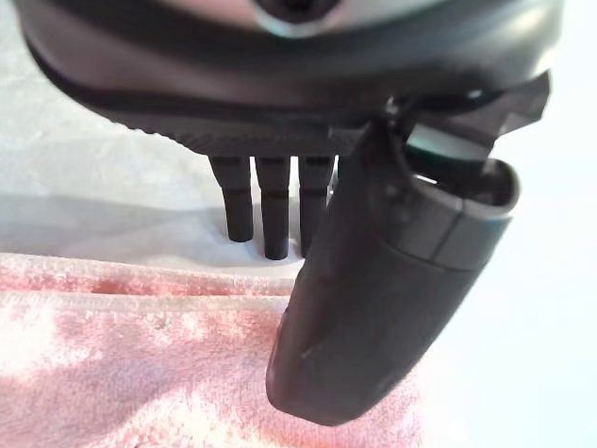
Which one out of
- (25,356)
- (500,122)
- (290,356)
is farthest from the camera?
(25,356)

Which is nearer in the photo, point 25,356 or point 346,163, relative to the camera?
point 346,163

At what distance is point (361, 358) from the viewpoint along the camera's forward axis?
6.9 centimetres

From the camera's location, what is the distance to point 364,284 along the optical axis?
0.060 m

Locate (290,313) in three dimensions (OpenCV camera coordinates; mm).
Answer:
(-2, 26, 80)

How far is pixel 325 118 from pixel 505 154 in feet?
0.804

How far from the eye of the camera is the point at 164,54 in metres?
0.048

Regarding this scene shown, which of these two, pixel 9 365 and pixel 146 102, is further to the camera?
pixel 9 365

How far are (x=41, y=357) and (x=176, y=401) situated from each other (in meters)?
0.051

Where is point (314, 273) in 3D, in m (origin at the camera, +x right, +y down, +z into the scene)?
(0.004, 0.012, 0.070)

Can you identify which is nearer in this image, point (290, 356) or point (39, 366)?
point (290, 356)

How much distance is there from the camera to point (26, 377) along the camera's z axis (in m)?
0.098

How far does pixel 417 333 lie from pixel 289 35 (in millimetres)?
64

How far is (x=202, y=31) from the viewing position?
0.152 ft

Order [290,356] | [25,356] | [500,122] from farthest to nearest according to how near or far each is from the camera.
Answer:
[25,356] > [290,356] > [500,122]

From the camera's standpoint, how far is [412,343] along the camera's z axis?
0.065 meters

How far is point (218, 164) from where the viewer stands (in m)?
0.113

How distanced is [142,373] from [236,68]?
10.7cm

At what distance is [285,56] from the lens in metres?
0.048

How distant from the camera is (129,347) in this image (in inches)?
4.06

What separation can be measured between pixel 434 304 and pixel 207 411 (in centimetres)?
9.2

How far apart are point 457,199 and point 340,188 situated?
0.023 m

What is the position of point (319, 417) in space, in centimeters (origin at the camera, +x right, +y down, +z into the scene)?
(0.6, 6.0, 8.6)
